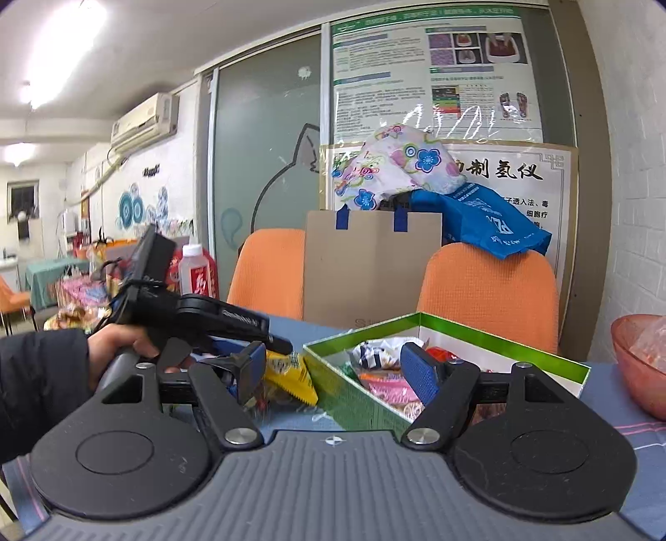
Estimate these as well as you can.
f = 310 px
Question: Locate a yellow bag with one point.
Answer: (291, 375)

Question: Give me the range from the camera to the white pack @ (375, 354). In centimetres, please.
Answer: In camera coordinates, the white pack @ (375, 354) has a depth of 32.5 cm.

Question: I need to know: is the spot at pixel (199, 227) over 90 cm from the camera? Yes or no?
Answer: yes

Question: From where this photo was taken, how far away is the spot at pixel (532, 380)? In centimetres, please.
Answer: The spot at pixel (532, 380) sits 7.5 cm from the camera.

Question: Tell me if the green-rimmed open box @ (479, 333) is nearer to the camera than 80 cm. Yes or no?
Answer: yes

